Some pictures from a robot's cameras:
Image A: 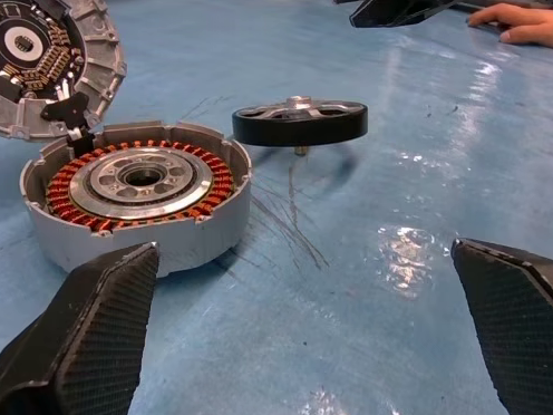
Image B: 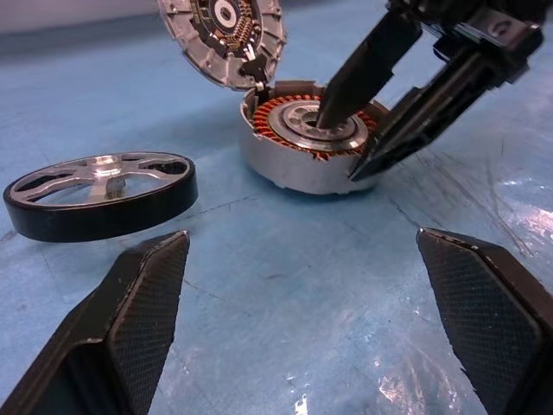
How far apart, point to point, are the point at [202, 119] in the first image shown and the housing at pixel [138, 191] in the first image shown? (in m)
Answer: 0.149 m.
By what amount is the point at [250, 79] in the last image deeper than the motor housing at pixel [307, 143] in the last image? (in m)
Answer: 0.035 m.
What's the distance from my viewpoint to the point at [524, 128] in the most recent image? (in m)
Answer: 0.290 m.
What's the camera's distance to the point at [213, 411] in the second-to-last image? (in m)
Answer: 0.151 m.
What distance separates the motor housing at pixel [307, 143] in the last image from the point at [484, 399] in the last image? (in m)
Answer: 0.157 m.
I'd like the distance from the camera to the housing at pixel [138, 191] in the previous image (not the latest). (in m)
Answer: 0.199 m.
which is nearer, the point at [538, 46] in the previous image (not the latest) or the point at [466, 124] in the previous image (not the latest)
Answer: The point at [466, 124] in the previous image (not the latest).
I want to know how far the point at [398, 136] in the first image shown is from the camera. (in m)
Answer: 0.348 m.
